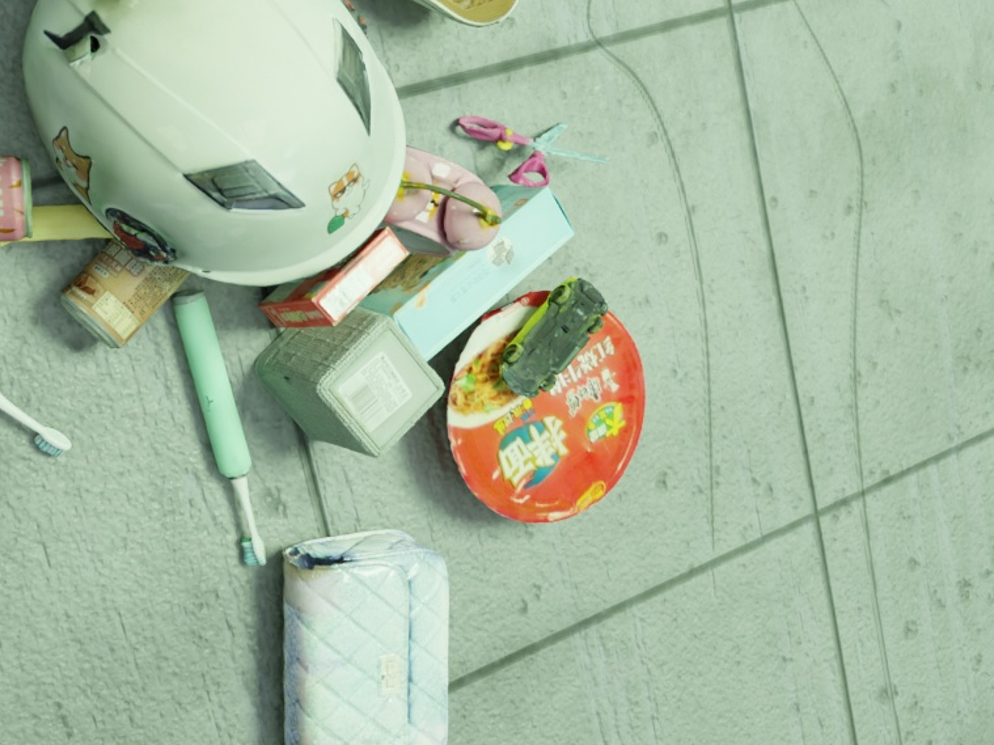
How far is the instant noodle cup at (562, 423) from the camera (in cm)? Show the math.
Edges: (546, 291), (546, 523)
Physical size parallel to the image plane ≈ 19.4 cm
Size in the image = 523 − 291 = 232 px
Focal length ≈ 1200 px
Depth = focal length × physical size / size in the image = 1200 × 19.4 / 232 = 100.3 cm
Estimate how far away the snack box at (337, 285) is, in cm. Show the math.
Edges: (276, 327), (406, 247)
Physical size parallel to the image plane ≈ 11.1 cm
Size in the image = √((406 − 276)² + (327 − 247)²) = 153 px
Depth = focal length × physical size / size in the image = 1200 × 11.1 / 153 = 87.1 cm
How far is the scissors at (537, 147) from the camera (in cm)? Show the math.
Edges: (452, 123), (602, 161)
Physical size parallel to the image plane ≈ 12.6 cm
Size in the image = √((602 − 452)² + (161 − 123)²) = 155 px
Depth = focal length × physical size / size in the image = 1200 × 12.6 / 155 = 97.5 cm
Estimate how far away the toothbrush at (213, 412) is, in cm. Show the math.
Edges: (186, 292), (262, 565)
Physical size parallel to the image plane ≈ 21.6 cm
Size in the image = √((262 − 186)² + (565 − 292)²) = 283 px
Depth = focal length × physical size / size in the image = 1200 × 21.6 / 283 = 91.6 cm
